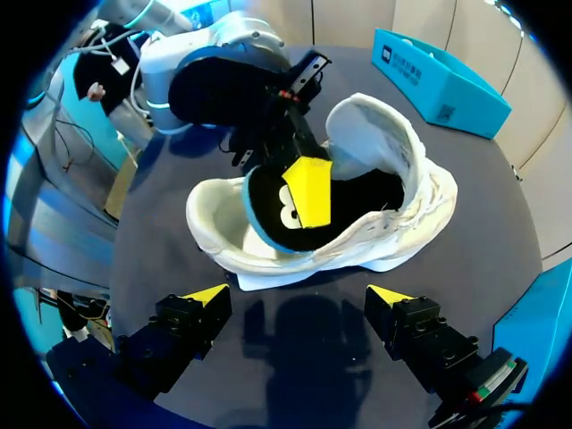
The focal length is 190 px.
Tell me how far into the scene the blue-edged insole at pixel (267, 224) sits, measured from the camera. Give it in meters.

0.100 meters.

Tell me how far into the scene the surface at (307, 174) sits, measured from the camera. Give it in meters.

0.106 meters.

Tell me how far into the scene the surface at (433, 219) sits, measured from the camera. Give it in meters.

0.151 meters.

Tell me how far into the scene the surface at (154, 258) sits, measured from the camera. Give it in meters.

0.213 meters.

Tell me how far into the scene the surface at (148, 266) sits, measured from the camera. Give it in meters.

0.208 meters.

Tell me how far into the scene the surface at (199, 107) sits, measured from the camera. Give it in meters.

0.111 meters.

